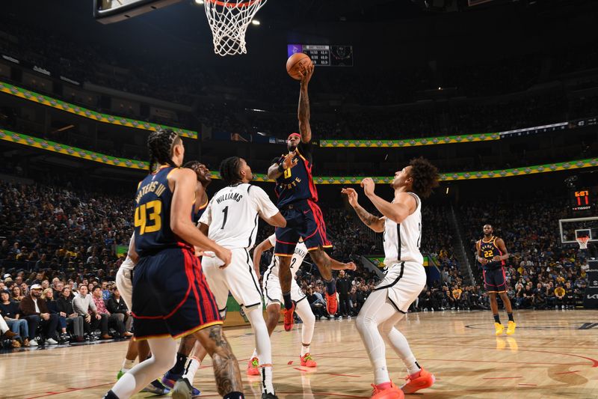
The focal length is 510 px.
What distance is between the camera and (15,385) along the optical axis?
226 inches

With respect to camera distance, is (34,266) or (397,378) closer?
(397,378)

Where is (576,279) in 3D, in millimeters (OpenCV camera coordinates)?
(12863, 3705, 23734)

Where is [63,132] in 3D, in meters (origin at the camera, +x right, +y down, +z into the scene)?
(-13.94, -3.98, 30.30)

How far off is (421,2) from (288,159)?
1096 cm

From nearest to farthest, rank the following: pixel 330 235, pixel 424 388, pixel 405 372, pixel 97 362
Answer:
pixel 424 388, pixel 405 372, pixel 97 362, pixel 330 235

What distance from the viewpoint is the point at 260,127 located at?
125 ft

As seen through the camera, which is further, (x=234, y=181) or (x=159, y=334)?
(x=234, y=181)

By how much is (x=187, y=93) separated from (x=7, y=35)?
11.6 m

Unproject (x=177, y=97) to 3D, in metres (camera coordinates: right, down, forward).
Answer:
(-8.53, -7.14, 35.97)

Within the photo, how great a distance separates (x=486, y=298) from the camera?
25266 millimetres

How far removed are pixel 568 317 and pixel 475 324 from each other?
375cm

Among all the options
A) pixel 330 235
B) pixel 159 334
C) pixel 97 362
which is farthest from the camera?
pixel 330 235

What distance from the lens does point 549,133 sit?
34.3 m

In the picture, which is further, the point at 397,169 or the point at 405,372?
the point at 397,169

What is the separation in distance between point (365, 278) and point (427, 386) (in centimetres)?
2251

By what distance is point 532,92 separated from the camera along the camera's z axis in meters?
36.7

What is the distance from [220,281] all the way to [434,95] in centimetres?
3720

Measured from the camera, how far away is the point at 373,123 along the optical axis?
39.4m

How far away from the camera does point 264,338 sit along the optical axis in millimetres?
4406

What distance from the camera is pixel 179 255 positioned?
3230mm

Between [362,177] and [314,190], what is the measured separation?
3041 cm

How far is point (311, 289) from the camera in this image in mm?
19828
